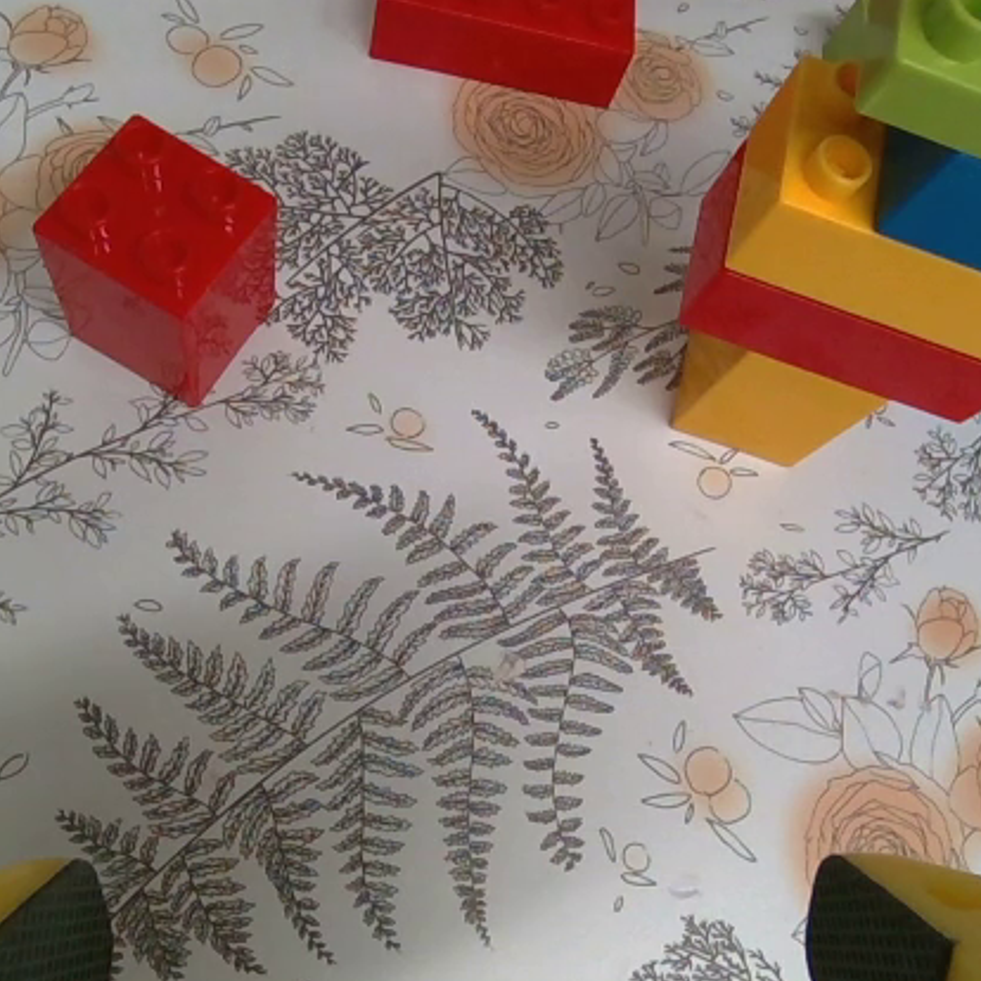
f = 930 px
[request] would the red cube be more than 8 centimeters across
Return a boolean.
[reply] false
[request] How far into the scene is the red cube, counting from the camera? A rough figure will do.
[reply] about 16 centimeters
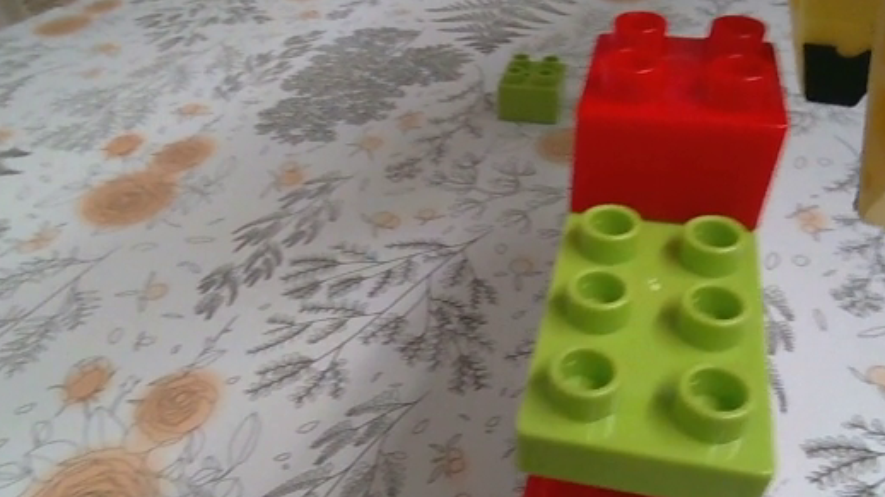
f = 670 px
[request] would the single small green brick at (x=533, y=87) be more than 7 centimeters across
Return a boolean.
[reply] false
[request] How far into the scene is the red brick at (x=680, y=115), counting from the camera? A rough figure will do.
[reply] about 10 centimeters
